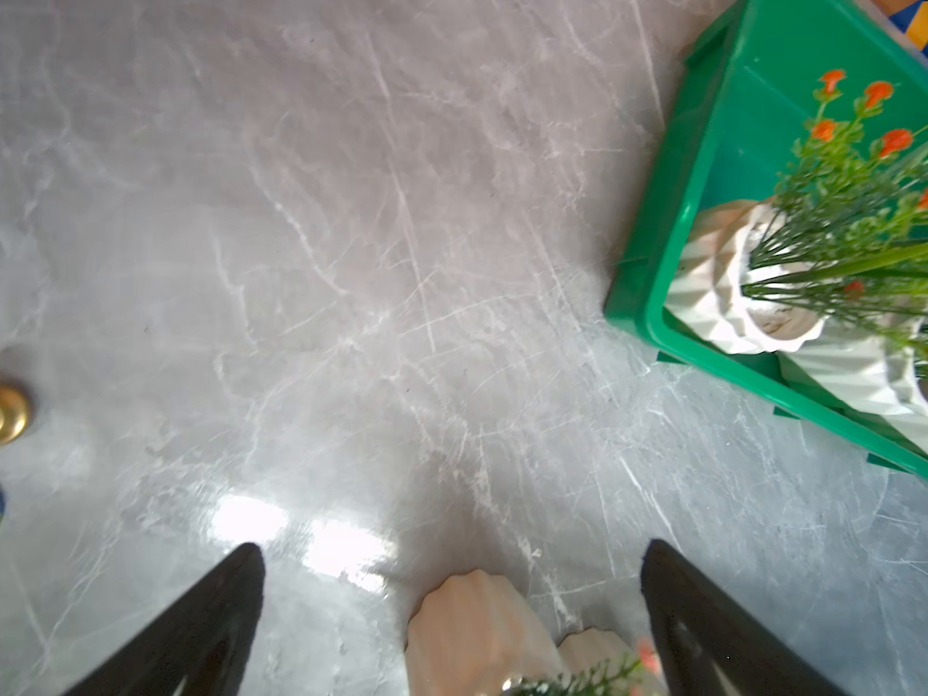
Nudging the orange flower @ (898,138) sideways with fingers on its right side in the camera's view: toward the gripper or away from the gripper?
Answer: toward the gripper
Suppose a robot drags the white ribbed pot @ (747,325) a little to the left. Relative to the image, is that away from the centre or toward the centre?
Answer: toward the centre
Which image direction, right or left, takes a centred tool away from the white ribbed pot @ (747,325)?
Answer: left
